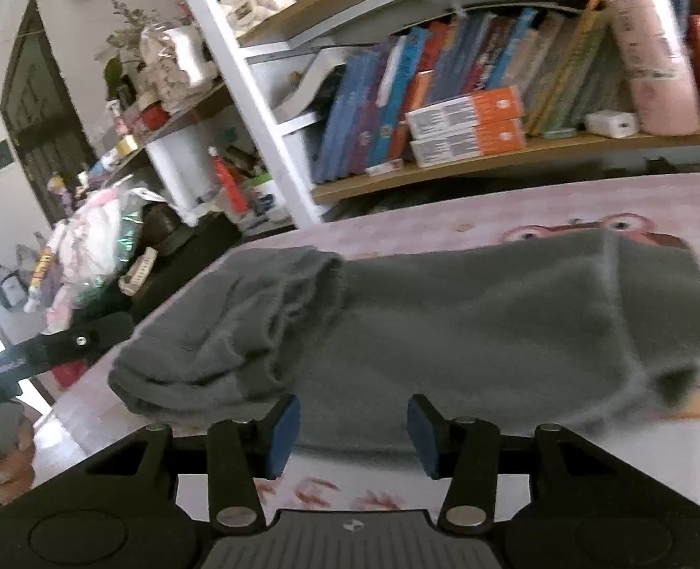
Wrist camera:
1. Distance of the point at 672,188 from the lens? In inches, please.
Looks like 11.3 in.
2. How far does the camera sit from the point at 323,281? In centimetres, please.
Roughly 30.2 cm.
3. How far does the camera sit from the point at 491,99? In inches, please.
Roughly 16.5 in.
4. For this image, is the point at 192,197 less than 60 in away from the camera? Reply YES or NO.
YES
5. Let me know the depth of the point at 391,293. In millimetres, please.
The camera is 287 mm from the point at 391,293.
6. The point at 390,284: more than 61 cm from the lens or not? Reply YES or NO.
NO
